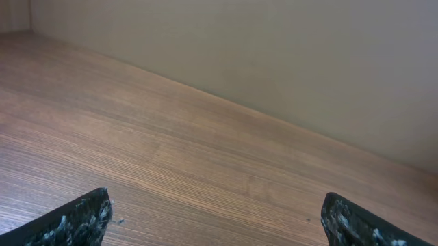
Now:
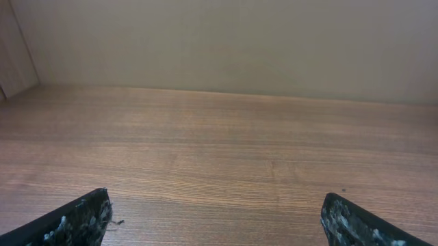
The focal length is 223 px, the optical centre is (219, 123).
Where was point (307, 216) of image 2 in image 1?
[271, 236]
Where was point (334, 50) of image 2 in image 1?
[330, 88]
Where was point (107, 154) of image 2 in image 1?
[88, 124]
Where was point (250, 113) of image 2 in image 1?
[238, 124]
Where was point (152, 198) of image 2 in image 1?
[126, 182]
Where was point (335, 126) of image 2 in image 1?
[312, 157]
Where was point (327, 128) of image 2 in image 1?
[305, 158]
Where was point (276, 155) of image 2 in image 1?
[254, 170]
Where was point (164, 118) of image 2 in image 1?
[155, 105]
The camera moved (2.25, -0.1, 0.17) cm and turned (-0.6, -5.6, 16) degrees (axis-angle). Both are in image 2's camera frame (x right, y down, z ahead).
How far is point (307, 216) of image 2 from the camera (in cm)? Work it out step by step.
In image 1: (271, 236)
Lens distortion: small
With the camera's turn undone = (271, 236) rotated by (0.6, 5.6, -16) degrees = (324, 215)
Disparity in x = 324 - 307 = 17 px
Pixels from centre = 324 - 219 = 105 px
Depth = (focal length * move right - pixels from centre * move ahead) / disparity = (223 * 2.25 - 105 * 0.17) / 17 = (501.75 - 17.85) / 17 = 483.9 / 17 = 28.5 cm
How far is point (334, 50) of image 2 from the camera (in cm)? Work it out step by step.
In image 1: (330, 88)
Lens distortion: small
With the camera's turn undone = (330, 88) rotated by (0.6, 5.6, -16) degrees = (343, 50)
Disparity in x = 343 - 334 = 9 px, too small to triangulate
Depth by eye: about 56.5 cm
